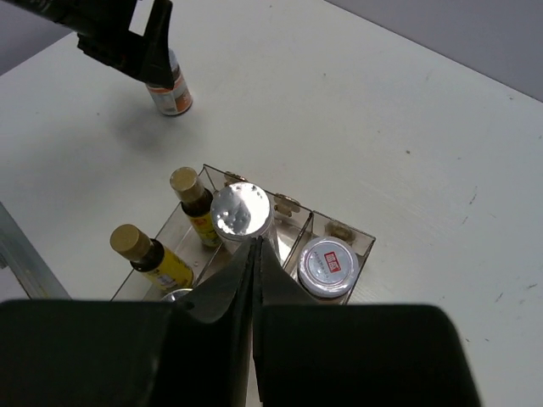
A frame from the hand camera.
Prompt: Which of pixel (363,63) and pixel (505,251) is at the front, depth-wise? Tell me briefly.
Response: Looks like pixel (505,251).

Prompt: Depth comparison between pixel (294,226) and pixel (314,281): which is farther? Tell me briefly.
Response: The farther one is pixel (294,226).

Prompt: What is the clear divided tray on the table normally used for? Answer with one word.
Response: Storage

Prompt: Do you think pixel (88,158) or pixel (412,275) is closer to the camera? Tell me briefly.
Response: Pixel (412,275) is nearer the lens.

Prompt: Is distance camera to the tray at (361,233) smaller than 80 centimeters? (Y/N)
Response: Y

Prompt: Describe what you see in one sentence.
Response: A dark gripper reaches over a clear divided tray holding small bottles and round-lidded containers on a scuffed white table, with another bottle near a second dark gripper at the upper left.

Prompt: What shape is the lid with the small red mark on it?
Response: Round and flat

